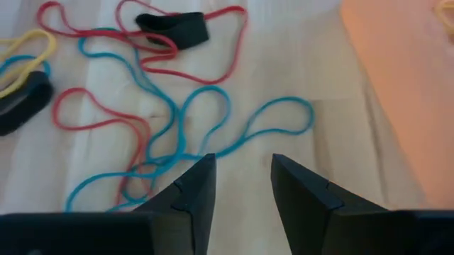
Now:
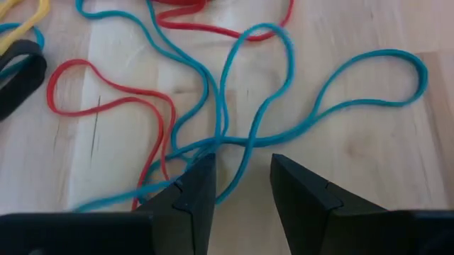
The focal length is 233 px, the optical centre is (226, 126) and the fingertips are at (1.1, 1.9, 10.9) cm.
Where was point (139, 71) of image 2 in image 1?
[125, 100]
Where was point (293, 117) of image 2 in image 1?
[230, 139]
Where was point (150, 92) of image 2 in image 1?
[132, 116]
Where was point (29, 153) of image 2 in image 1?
[36, 156]
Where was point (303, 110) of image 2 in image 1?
[236, 134]
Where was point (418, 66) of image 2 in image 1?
[311, 108]
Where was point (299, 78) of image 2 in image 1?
[235, 112]
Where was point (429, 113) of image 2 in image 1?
[314, 141]
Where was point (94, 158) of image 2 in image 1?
[87, 163]
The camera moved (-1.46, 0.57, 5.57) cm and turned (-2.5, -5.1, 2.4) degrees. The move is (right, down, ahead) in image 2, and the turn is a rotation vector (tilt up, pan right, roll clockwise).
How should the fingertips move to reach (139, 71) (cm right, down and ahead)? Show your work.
Match in image 1: (125, 100)
Lens distortion: small
Without the rotation = (125, 100) rotated by (2.5, 5.1, -2.4) degrees = (147, 94)
Parallax in y = 94 - 71 = 23 px
Pixels from centre = 94 - 126 = -32 px
Depth = (focal length * move down - pixels from centre * move ahead) / parallax = (233 * 0.57 - (-32) * 5.57) / 23 = (132.81 - (-178.24)) / 23 = 311.05 / 23 = 13.5 cm
Right of the camera = (x - centre x) * depth / focal length = (139 - 226) * 13.5 / 233 = -5.0 cm
Down from the camera = (y - centre y) * depth / focal length = (71 - 126) * 13.5 / 233 = -3.2 cm
Offset = (right, down, depth) - fingertips = (-5.0, -3.2, 13.5) - (1.1, 1.9, 10.9) = (-6.1, -5.1, 2.6) cm
Would closing now pinch that exact spot? no
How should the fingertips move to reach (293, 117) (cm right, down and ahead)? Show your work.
Match in image 1: (230, 139)
Lens distortion: small
Without the rotation = (230, 139) rotated by (2.5, 5.1, -2.4) degrees = (251, 128)
Parallax in x = 251 - 293 = -42 px
Pixels from centre = 251 - 226 = 25 px
Depth = (focal length * move right - pixels from centre * move ahead) / parallax = (233 * (-1.46) - 25 * 5.57) / (-42) = (-340.18 - 139.25) / (-42) = -479.43 / (-42) = 11.4 cm
Right of the camera = (x - centre x) * depth / focal length = (293 - 226) * 11.4 / 233 = 3.3 cm
Down from the camera = (y - centre y) * depth / focal length = (117 - 126) * 11.4 / 233 = -0.4 cm
Offset = (right, down, depth) - fingertips = (3.3, -0.4, 11.4) - (1.1, 1.9, 10.9) = (2.2, -2.3, 0.5) cm
Would closing now pinch that exact spot? no
